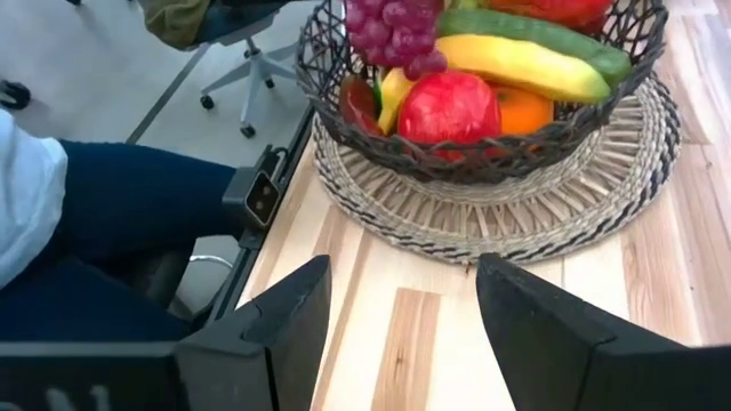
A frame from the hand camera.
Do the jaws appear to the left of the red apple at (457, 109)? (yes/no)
yes

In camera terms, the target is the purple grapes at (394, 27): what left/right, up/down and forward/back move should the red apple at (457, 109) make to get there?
left by 4.5 cm, up by 6.3 cm, forward by 0.7 cm

